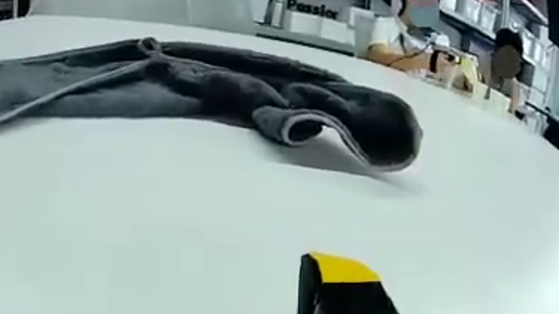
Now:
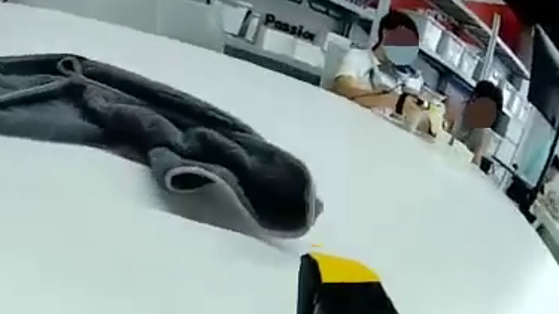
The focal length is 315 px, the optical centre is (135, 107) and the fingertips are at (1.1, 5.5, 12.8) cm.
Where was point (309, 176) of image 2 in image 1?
[408, 106]
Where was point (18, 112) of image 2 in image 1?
[108, 93]
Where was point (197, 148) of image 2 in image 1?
[300, 100]
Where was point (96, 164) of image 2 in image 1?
[197, 132]
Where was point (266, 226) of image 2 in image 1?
[374, 163]
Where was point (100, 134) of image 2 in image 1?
[197, 104]
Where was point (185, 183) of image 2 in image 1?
[301, 132]
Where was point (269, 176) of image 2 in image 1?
[367, 116]
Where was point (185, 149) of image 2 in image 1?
[288, 104]
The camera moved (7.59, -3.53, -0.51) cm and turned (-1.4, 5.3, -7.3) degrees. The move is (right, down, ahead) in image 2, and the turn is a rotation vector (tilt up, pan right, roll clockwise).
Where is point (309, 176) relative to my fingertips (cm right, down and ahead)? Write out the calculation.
Same point in image 1: (408, 106)
Lens distortion: too large to triangulate
Estimated depth: about 23.3 cm
Right of the camera: about 14.8 cm
Down from the camera: about 5.9 cm
From the fingertips = (right, down, depth) - fingertips = (14.8, 5.9, 23.3) - (1.1, 5.5, 12.8) = (13.7, 0.4, 10.5) cm
Would the fingertips close on that exact spot? no
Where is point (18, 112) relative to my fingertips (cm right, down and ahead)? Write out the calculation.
Same point in image 1: (108, 93)
Lens distortion: too large to triangulate
Estimated depth: about 34.5 cm
Right of the camera: about -13.4 cm
Down from the camera: about 0.6 cm
From the fingertips = (right, down, depth) - fingertips = (-13.4, 0.6, 34.5) - (1.1, 5.5, 12.8) = (-14.5, -4.9, 21.7) cm
Would the fingertips close on that exact spot? no
